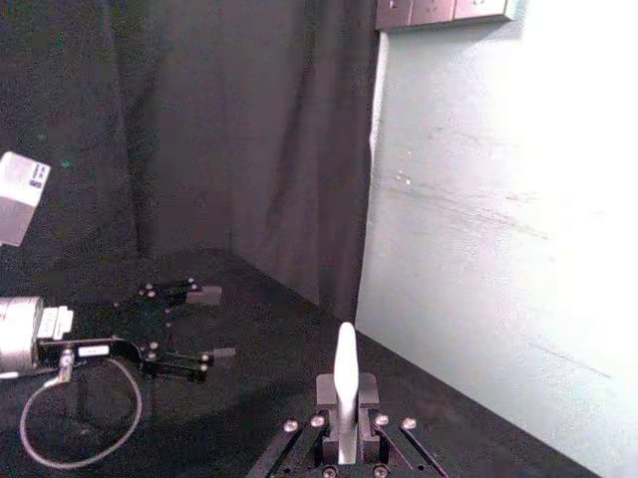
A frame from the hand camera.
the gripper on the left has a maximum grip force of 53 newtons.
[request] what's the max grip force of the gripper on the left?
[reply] 53 newtons
[request] What's the extra depth of pixel (329, 269) beyond pixel (180, 457)?
[reply] Estimated 598 mm.
[request] What distance separates pixel (556, 92) from the camera?
[reply] About 613 mm.
[request] How far off is pixel (471, 106) from whoever took this picture?
[reply] Approximately 719 mm.
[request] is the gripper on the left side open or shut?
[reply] open
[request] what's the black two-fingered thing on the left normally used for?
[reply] gripping and picking things up
[request] What's the depth to the dark curtain @ (250, 149)?
[reply] About 820 mm from the camera.
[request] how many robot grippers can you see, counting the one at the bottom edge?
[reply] two
